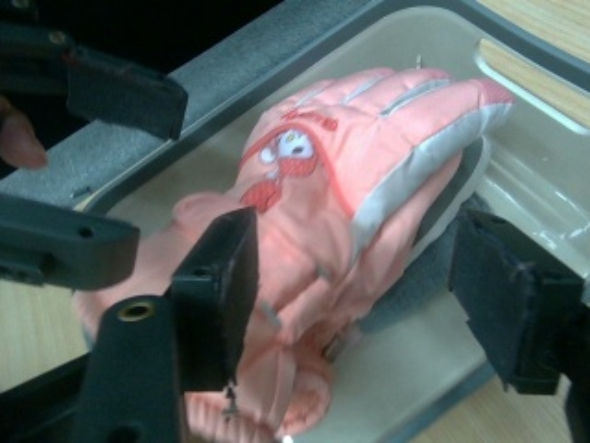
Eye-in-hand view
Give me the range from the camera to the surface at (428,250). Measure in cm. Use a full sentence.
From the lens, the surface at (428,250) is about 23.5 cm away.
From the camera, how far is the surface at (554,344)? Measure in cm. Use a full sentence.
The z-distance from the camera to the surface at (554,344) is 6.8 cm.
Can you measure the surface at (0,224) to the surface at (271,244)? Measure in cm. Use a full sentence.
Measured point to point, the surface at (0,224) and the surface at (271,244) are 7.5 cm apart.
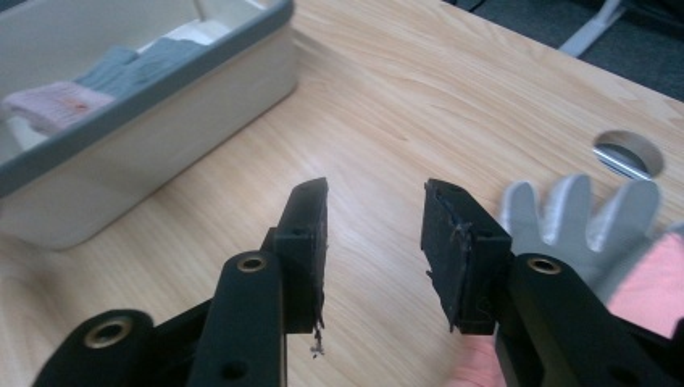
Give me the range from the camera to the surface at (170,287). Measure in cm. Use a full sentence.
From the lens, the surface at (170,287) is about 23.6 cm away.
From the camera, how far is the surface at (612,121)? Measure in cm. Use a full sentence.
The z-distance from the camera to the surface at (612,121) is 29.2 cm.
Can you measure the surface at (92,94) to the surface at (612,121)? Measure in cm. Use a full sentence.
Measured point to point, the surface at (92,94) and the surface at (612,121) are 43.3 cm apart.
